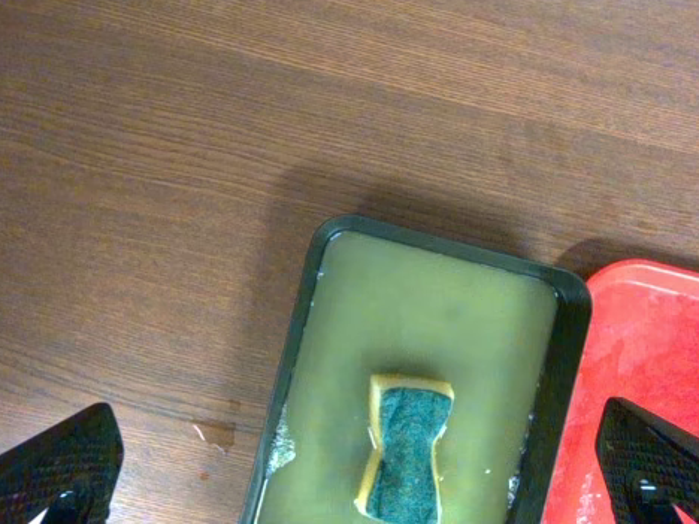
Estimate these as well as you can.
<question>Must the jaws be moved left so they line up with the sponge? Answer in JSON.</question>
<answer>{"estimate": false}</answer>
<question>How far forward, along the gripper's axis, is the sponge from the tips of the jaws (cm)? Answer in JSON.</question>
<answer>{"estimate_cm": 17.2}</answer>
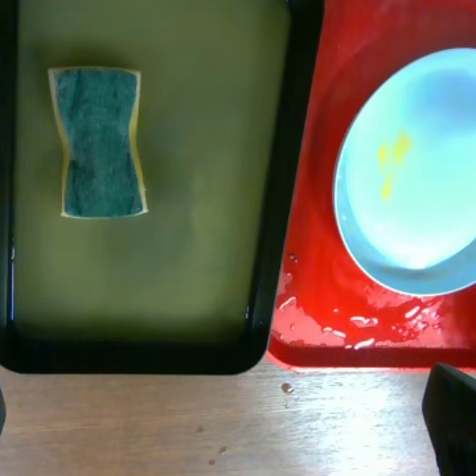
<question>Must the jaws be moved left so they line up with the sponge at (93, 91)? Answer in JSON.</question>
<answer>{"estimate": true}</answer>
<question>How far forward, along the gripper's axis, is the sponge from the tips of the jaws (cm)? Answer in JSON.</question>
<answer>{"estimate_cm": 19.6}</answer>
